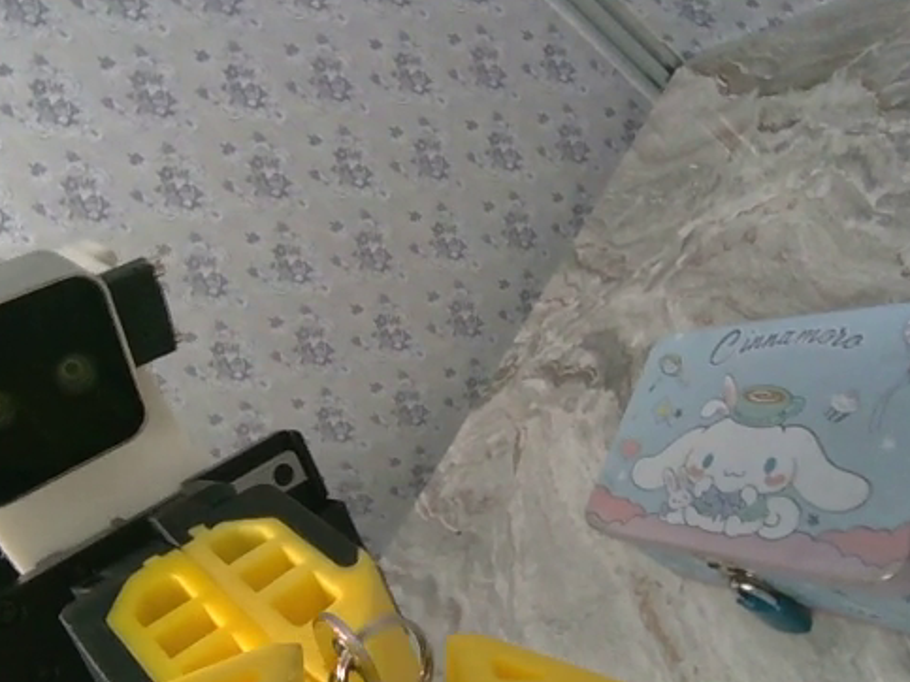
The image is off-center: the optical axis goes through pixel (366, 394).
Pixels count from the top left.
> Suppose the fingertips of the gripper sit at the origin. Along the camera axes, x right, y down, z forward, where is the padlock, in centimeters?
18.9, 6.5, 26.0
